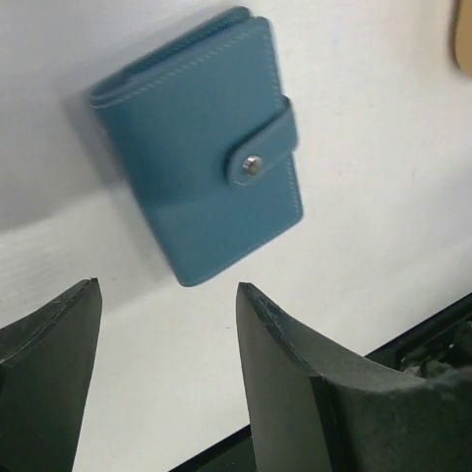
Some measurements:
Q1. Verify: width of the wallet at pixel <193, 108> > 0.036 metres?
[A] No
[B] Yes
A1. B

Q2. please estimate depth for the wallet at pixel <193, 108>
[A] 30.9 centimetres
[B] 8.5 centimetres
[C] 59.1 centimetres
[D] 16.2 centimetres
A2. D

